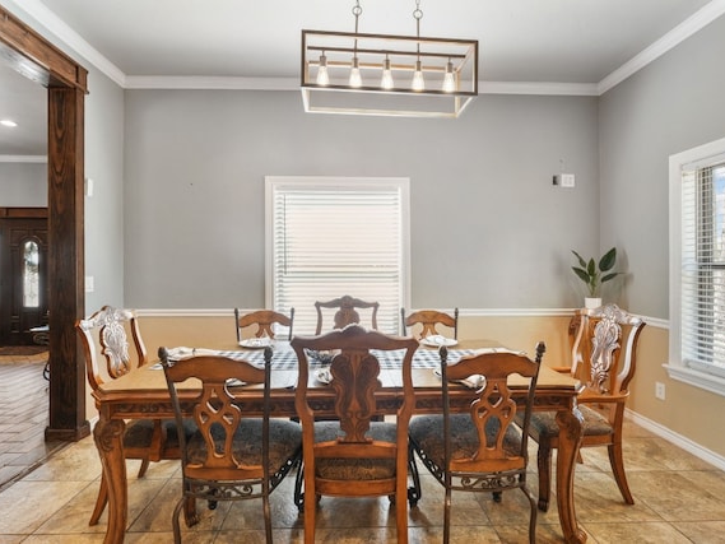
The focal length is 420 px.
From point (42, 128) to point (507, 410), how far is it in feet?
20.1

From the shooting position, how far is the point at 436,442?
2.03m

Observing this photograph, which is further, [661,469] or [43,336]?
[43,336]

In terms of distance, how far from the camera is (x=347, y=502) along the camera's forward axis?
2344mm

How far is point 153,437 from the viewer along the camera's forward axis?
6.65 feet

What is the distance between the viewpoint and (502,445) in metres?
1.97

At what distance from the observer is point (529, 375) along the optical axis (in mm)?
1736

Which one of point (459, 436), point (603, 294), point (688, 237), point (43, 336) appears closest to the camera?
point (459, 436)

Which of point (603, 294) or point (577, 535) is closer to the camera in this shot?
point (577, 535)

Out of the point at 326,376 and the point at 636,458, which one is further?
the point at 636,458

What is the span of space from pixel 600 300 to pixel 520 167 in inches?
55.7

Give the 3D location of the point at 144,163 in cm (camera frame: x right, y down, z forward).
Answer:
(-200, -99, 381)

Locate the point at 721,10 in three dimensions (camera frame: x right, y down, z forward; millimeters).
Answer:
(2316, -1685, 2742)

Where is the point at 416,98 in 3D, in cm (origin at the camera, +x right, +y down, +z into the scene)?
(50, -163, 394)

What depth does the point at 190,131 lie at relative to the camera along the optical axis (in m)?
3.82

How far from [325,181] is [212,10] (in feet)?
5.09

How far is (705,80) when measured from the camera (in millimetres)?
2887

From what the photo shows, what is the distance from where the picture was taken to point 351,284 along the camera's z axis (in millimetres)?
3952

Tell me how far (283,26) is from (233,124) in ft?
3.64

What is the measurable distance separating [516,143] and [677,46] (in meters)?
1.29

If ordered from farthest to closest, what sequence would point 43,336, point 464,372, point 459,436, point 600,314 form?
1. point 43,336
2. point 600,314
3. point 459,436
4. point 464,372

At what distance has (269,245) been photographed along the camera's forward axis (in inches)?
152

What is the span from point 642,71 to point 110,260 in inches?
187
